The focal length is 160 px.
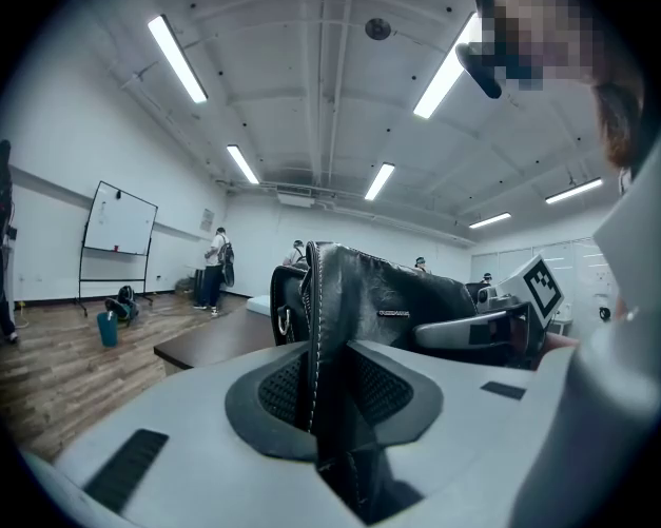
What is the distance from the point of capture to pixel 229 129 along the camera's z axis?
218.8cm

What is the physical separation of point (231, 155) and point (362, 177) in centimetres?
330.8

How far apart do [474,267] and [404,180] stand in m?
3.938

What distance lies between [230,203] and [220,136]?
8.169 ft

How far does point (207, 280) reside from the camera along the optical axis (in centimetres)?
272.4

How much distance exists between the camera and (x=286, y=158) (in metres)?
3.256

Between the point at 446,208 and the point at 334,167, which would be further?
the point at 446,208

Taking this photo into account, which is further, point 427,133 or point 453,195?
point 453,195

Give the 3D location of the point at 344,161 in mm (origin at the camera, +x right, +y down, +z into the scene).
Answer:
(322, -2404, 3343)

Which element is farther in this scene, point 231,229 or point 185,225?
point 231,229

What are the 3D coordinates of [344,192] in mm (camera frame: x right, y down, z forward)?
(329, -1725, 3614)

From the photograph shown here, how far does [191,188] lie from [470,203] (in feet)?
25.338

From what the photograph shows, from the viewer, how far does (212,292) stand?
2808 mm

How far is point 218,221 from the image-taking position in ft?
13.899

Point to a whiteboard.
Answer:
[118, 221]

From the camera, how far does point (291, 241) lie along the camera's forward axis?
4.551 meters

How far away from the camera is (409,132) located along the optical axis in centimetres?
225.1

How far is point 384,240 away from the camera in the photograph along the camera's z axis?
4694 mm
